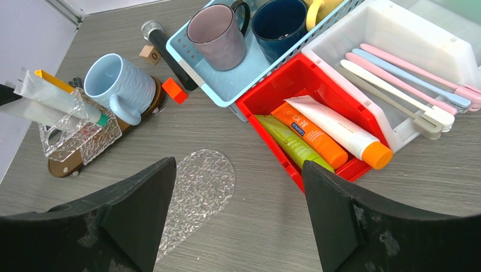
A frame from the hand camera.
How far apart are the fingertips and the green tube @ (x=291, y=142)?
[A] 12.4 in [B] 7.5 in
[B]
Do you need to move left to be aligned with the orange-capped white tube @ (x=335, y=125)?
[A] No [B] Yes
[A]
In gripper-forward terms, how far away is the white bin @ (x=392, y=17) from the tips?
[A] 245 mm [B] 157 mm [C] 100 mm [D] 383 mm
[A]
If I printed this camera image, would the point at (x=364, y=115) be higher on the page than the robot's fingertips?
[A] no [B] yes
[B]
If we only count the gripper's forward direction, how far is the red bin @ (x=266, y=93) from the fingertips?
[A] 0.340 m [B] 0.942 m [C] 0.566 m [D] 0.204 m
[D]
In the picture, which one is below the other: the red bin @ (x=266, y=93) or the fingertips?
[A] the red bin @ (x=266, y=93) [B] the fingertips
[B]
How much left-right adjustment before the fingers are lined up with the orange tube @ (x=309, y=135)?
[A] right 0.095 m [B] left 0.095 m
[A]
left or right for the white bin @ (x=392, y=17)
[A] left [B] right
[B]
